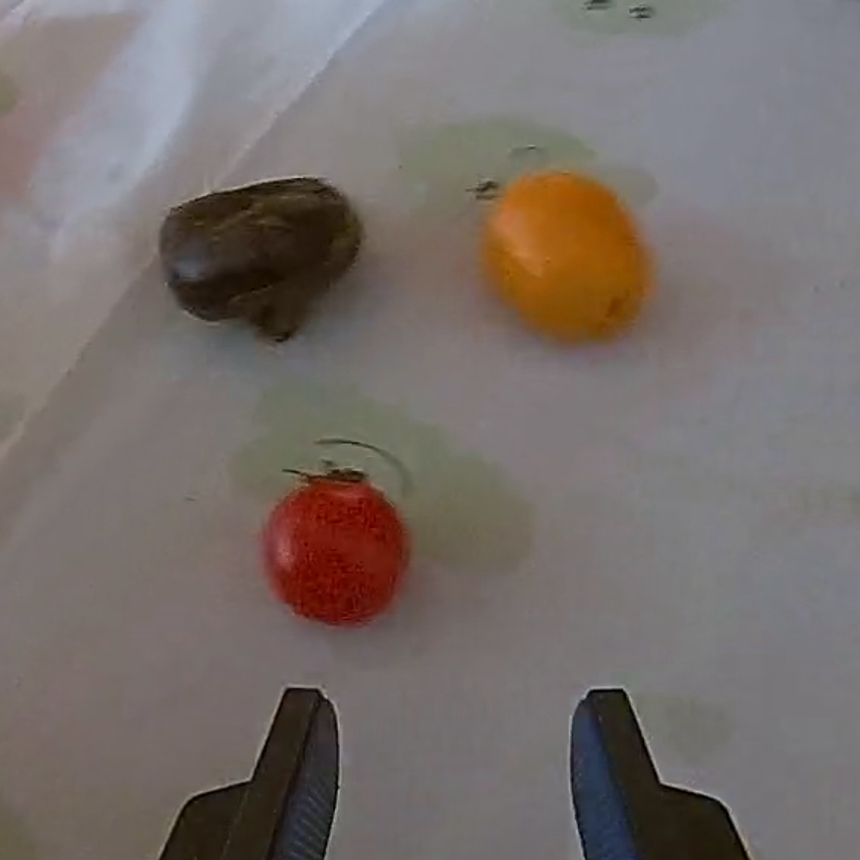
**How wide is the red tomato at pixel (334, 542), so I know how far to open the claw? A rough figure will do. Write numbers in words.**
Twenty-eight millimetres

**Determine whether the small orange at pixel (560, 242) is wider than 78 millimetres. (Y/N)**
N

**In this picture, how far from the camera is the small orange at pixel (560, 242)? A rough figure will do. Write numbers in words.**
One hundred ninety-three millimetres

